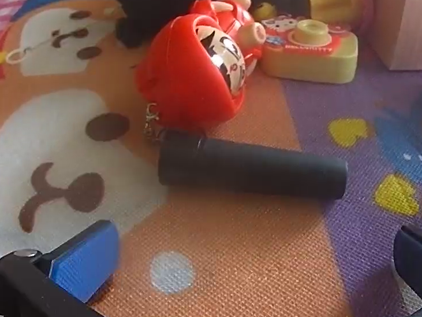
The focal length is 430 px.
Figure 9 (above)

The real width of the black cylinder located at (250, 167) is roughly 0.7 inches.
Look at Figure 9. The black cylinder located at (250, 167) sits 6.5 inches from the camera.
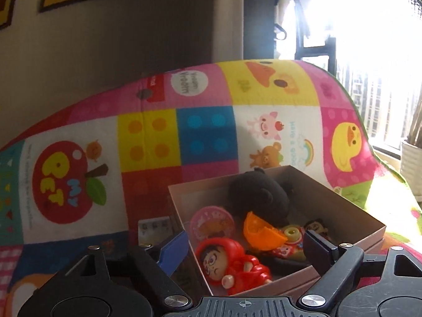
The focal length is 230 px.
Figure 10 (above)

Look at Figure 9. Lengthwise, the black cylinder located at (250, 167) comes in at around 2.9 inches.
